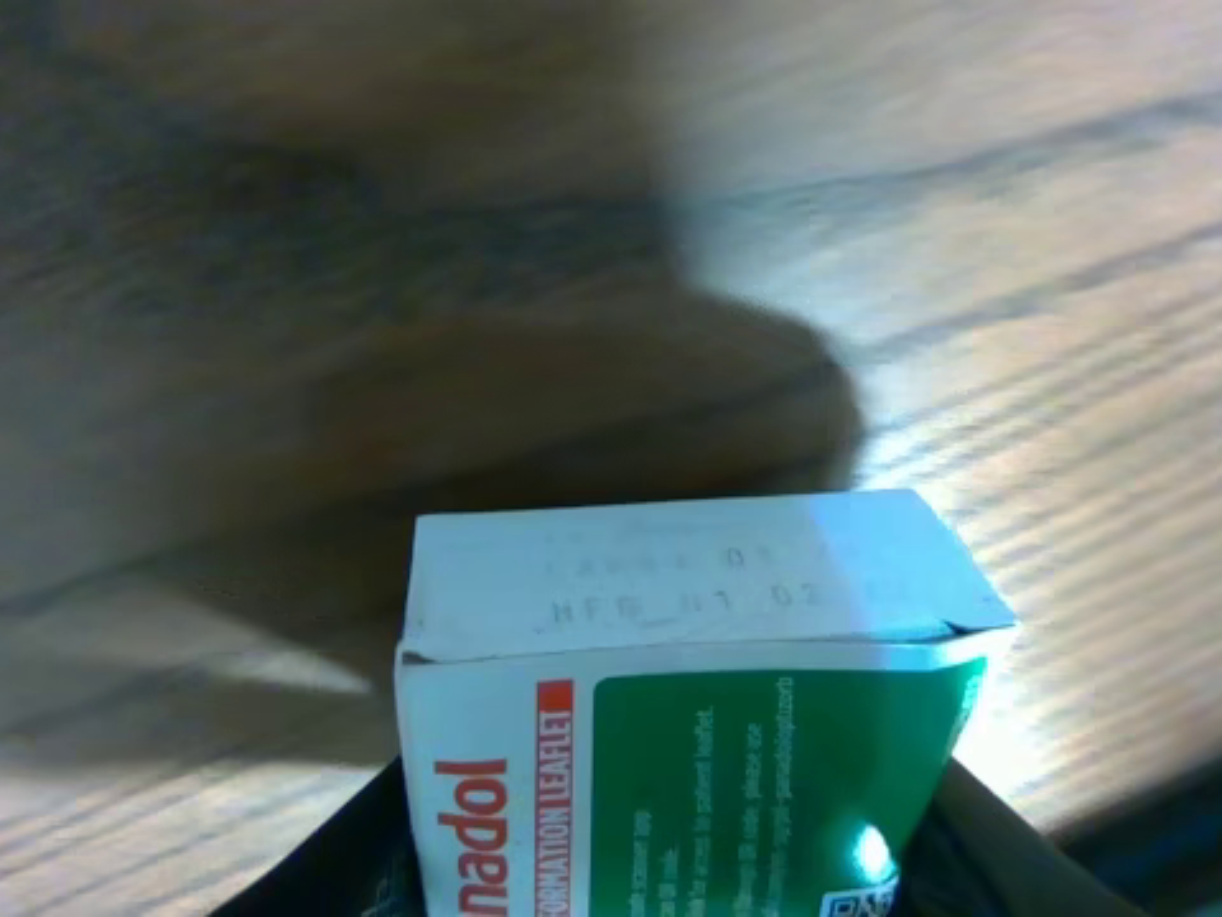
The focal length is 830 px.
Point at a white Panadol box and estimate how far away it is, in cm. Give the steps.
Position in the image: (688, 666)
Endpoints: (401, 712), (971, 700)
Size in pixels = sqrt((971 - 401)^2 + (712 - 700)^2) = 570 px
True size ≈ 4.4 cm
Distance from the camera = focal length * true size / size in pixels = 830 * 4.4 / 570 = 6.4 cm
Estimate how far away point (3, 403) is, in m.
0.065
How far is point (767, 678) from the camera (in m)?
0.062
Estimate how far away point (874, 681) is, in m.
0.064
